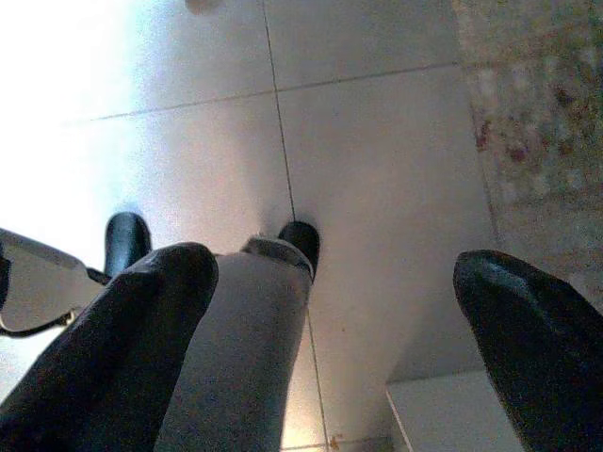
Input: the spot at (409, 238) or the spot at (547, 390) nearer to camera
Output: spot at (547, 390)
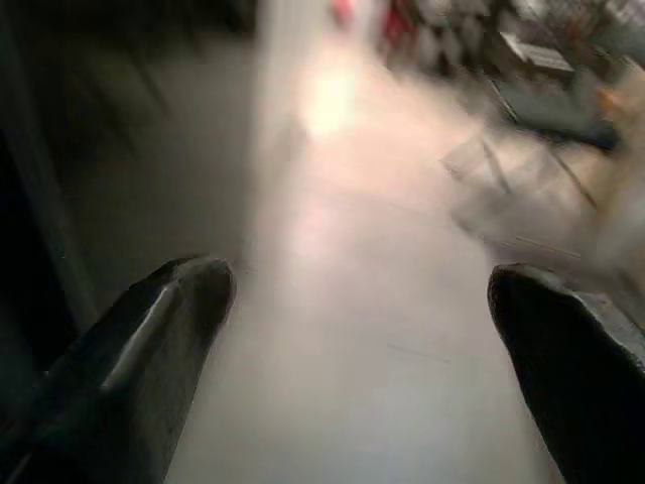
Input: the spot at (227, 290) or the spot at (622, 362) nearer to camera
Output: spot at (622, 362)
